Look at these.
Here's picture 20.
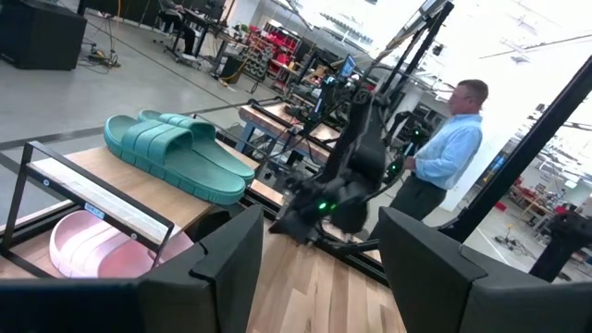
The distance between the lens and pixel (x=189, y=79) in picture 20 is 4.8m.
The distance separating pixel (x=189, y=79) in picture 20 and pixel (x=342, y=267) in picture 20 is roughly 4.7m.
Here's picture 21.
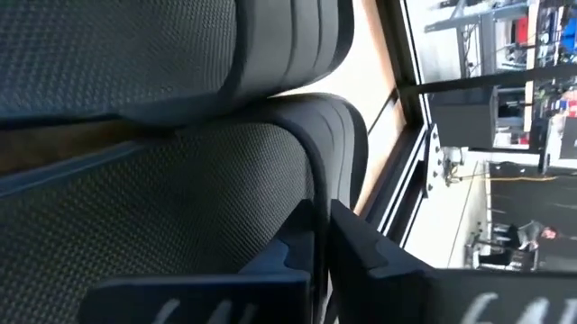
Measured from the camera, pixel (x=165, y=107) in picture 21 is 0.1m away.
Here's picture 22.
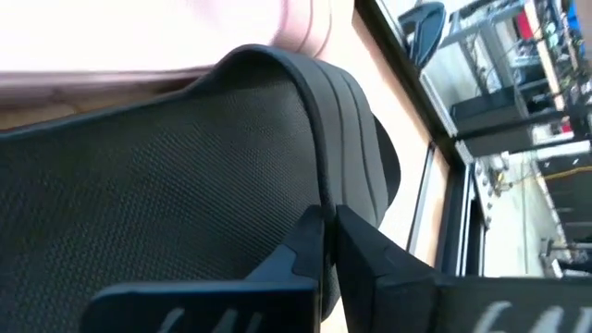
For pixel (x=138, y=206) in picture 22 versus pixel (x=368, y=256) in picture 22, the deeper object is pixel (x=138, y=206) in picture 22.
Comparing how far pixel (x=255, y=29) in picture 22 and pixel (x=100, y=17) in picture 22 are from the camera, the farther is pixel (x=255, y=29) in picture 22.
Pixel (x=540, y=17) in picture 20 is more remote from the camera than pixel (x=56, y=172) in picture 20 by 3.5m.
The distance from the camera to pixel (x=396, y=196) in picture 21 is 0.3m.
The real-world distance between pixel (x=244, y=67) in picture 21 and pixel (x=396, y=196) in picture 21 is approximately 0.2m.
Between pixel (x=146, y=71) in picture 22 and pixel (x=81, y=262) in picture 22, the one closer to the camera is pixel (x=81, y=262) in picture 22.
